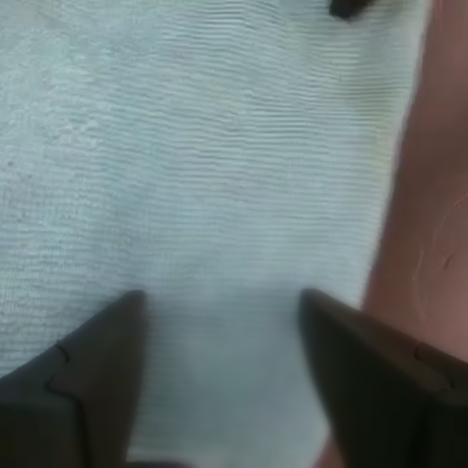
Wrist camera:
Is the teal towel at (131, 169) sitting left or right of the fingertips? Left
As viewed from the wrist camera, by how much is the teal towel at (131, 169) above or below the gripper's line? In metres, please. Up: 0.031 m
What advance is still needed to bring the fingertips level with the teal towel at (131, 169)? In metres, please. 0.030 m
